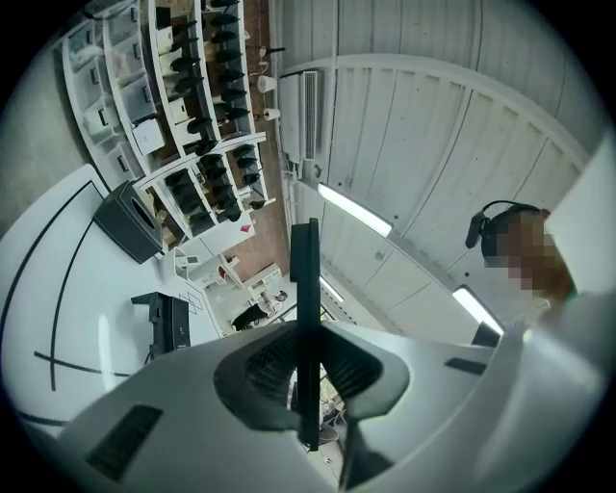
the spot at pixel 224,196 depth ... 1.84 metres.
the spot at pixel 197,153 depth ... 1.25 metres.
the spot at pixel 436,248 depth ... 1.54 metres.
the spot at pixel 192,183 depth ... 1.46 metres.
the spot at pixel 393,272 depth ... 2.35 metres.
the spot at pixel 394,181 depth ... 1.62 metres.
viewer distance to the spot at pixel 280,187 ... 3.23 metres.
